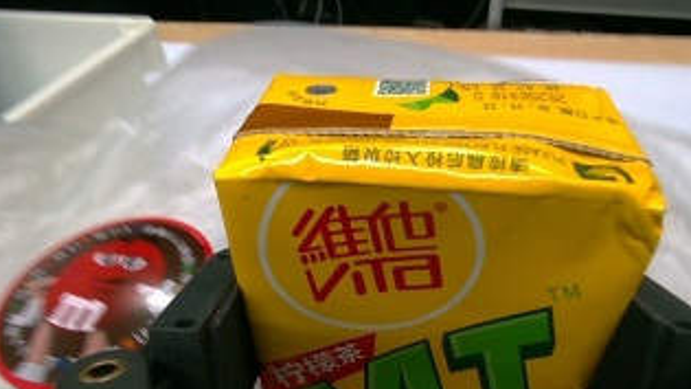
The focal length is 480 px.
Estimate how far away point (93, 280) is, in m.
0.136
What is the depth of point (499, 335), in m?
0.073
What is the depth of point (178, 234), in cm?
14.9
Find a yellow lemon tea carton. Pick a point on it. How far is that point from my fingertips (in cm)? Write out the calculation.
Where the fingertips would meet: at (405, 284), depth ≈ 11.2 cm
Yellow lemon tea carton: at (431, 291), depth ≈ 6.9 cm
Forward = object depth - fingertip depth = 6.9 - 11.2 = -4.3 cm
Right of the fingertips ≈ 0.0 cm
Down from the fingertips ≈ -0.2 cm
Total distance = √(forward² + right² + down²) = √((-4.3)² + 0.0² + (-0.2)²) = 4.3 cm
